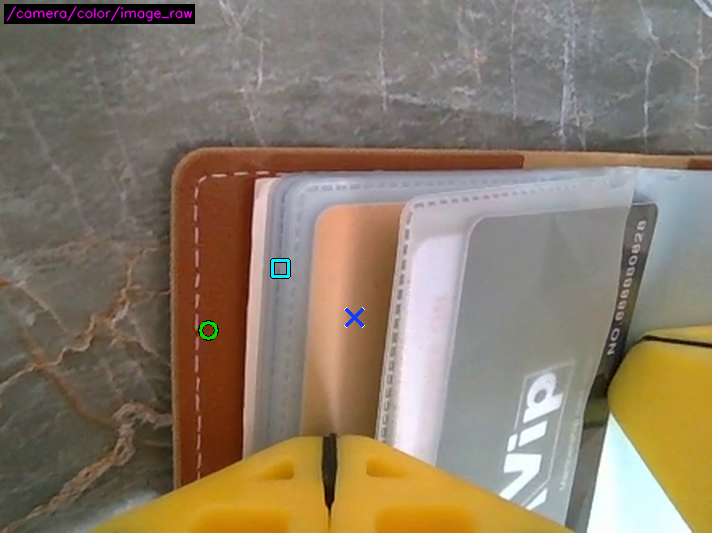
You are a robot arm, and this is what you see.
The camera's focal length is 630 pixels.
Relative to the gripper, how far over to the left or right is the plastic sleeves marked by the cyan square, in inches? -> Left: 0.3 in
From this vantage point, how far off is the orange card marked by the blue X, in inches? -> 3.6 in
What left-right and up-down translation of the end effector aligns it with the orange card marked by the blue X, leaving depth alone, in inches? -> Right: 0.1 in / up: 0.9 in
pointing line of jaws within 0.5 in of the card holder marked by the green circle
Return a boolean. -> False
